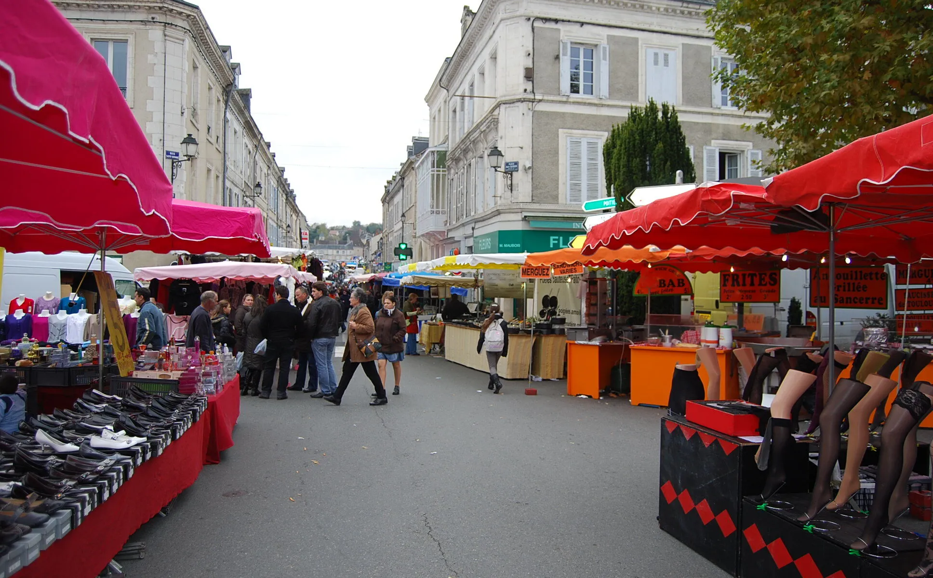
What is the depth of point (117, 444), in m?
3.873
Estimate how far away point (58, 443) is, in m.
3.713
